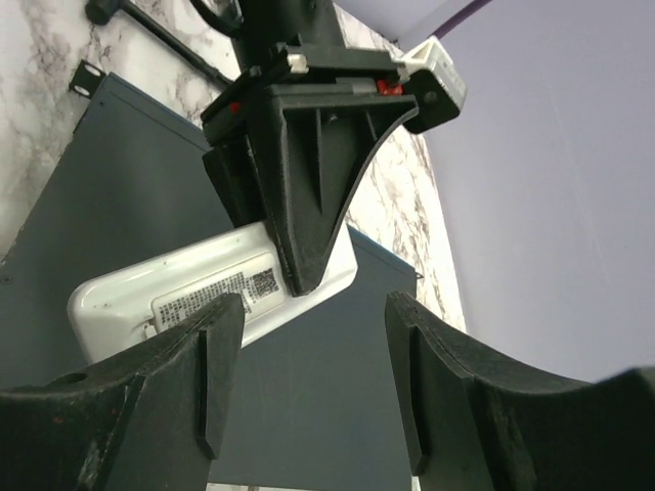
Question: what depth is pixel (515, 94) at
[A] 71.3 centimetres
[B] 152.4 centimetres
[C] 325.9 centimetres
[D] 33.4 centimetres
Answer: A

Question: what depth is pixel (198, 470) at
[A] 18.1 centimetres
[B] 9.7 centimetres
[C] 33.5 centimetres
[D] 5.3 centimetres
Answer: B

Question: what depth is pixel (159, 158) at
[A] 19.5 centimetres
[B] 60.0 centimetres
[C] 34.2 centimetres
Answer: C

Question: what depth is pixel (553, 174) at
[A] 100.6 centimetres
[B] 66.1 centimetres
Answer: B

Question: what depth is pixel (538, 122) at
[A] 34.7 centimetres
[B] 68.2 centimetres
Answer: B

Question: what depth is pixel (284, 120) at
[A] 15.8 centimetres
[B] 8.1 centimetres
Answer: A

